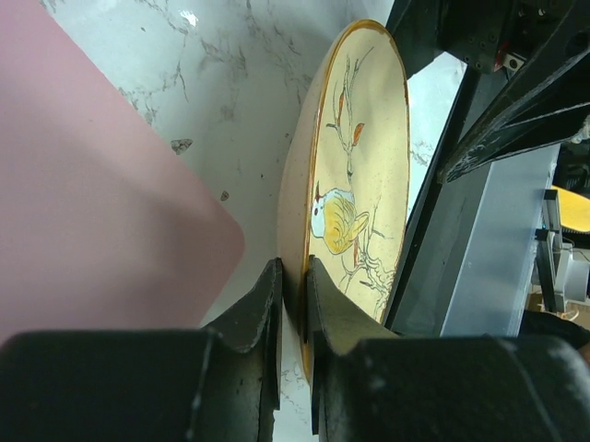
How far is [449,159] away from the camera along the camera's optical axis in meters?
0.191

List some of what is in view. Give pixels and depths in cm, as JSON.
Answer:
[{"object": "pink mat", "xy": [83, 184], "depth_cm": 12.7}]

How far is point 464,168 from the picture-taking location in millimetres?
195

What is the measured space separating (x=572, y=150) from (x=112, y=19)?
4729 mm

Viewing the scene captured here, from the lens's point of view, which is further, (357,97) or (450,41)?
(450,41)

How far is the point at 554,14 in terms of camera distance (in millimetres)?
179

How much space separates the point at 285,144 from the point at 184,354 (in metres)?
0.188

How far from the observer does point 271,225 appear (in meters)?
0.211

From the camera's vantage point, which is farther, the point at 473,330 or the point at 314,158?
the point at 473,330

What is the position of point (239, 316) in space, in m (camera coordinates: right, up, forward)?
(-0.015, -0.023, 0.088)

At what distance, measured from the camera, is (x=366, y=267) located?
254 millimetres

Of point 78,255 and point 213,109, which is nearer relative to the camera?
point 78,255

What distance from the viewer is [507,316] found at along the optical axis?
2.254ft

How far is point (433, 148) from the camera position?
0.370 meters

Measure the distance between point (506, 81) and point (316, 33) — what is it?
0.422 m

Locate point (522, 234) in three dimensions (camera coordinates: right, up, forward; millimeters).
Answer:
(440, -24, 709)

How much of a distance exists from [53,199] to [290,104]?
13.6 centimetres

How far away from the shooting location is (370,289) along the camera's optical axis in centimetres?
26.1
